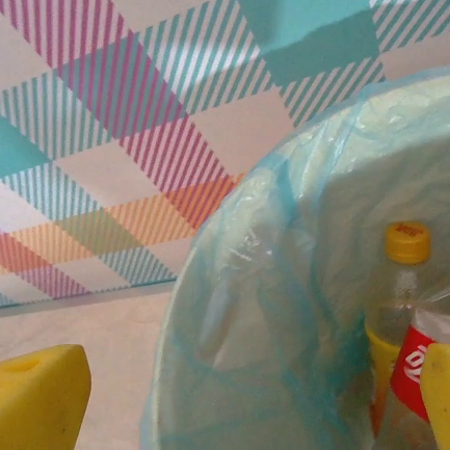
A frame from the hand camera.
so is the yellow-capped bottle located at (404, 273) left of the tool tip or what
Write 1 for yes and 0 for no.

0

Give the lateral move that would center the gripper on the mint liner located at (264, 305).

7 mm right, roughly.

How far must you still advance to be level with the yellow-capped bottle located at (404, 273)?

168 mm.

